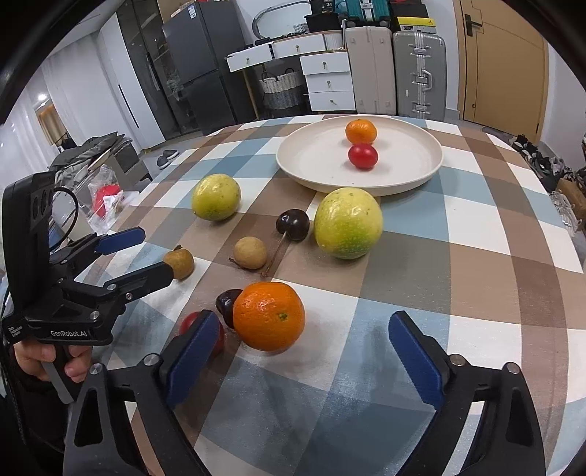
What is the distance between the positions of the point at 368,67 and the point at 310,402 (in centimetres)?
167.1

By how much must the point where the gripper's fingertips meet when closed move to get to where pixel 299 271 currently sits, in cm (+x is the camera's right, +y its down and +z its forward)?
(-0.5, -2.3, 4.0)

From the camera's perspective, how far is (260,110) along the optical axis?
1738 millimetres

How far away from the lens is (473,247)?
0.148 meters

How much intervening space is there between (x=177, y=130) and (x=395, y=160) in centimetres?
285.3

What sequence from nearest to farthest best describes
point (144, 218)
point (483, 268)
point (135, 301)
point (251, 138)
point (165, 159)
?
point (483, 268) → point (135, 301) → point (144, 218) → point (251, 138) → point (165, 159)

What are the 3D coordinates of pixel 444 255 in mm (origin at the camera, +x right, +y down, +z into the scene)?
(109, 1, 151)

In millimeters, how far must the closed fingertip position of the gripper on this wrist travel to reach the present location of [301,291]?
31

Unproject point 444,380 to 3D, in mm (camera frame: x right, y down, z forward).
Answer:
(48, 44, 57)

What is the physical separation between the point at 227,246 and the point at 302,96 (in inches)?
71.59

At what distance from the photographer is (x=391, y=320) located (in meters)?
0.111

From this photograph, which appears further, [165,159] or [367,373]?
[165,159]

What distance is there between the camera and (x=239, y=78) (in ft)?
4.882

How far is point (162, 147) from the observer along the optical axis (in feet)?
7.757

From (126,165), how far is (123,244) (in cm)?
170.4

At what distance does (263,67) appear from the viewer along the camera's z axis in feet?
4.936

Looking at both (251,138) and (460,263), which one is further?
(251,138)

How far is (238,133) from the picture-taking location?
416 millimetres

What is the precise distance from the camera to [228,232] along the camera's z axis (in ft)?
0.702

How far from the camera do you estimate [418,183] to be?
0.175 meters

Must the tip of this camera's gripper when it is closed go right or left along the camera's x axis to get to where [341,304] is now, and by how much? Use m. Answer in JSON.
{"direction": "right", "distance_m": 0.024}

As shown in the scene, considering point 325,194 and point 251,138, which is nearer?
point 325,194

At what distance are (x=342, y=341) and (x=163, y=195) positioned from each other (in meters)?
0.353

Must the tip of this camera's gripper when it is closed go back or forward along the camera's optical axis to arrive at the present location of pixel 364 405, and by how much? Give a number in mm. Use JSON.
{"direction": "back", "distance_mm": 27}

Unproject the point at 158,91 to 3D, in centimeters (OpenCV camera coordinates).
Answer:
(-166.7, -185.3, 164.6)

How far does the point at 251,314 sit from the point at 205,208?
132mm

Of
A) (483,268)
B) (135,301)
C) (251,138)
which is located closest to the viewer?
(483,268)
